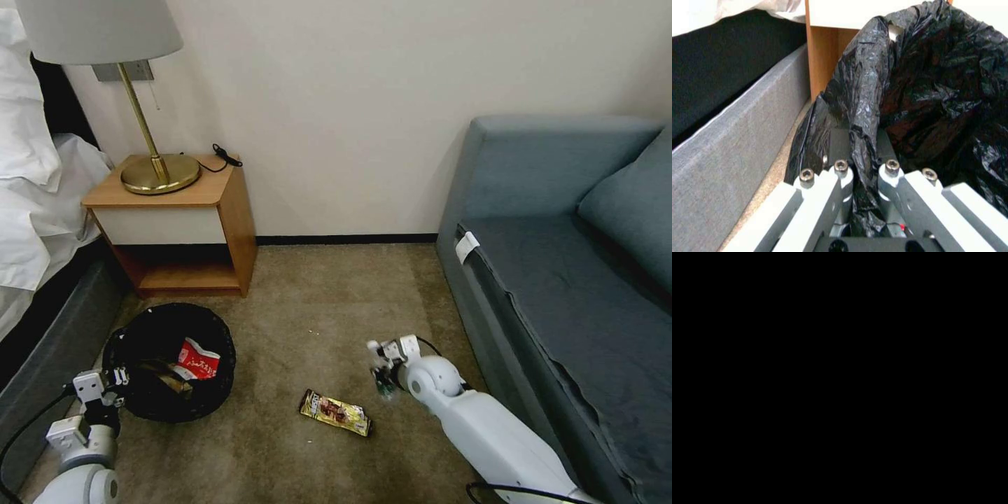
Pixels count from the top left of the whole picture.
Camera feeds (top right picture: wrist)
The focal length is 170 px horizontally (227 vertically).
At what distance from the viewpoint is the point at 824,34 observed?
60.9 cm

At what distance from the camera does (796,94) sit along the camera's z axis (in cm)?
62.0

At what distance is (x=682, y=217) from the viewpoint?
0.27 meters

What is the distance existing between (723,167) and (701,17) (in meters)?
0.20

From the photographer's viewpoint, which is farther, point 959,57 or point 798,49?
point 798,49

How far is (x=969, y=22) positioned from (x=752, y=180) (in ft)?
1.54

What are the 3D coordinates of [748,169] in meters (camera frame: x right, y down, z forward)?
(-0.220, 0.079, 0.407)

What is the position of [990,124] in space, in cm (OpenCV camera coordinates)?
(17.4, -0.1, 19.4)

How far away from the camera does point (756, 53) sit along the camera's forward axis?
447 mm

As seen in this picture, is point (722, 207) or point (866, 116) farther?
point (722, 207)

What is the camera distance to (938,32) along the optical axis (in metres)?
0.15

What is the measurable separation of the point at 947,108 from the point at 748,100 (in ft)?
1.31

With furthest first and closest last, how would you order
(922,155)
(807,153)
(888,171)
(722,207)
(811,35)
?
(811,35)
(722,207)
(922,155)
(807,153)
(888,171)

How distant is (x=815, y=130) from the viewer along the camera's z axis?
0.15 m

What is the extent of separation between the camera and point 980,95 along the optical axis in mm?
187

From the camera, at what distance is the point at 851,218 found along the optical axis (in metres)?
0.10

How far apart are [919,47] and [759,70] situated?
428 millimetres
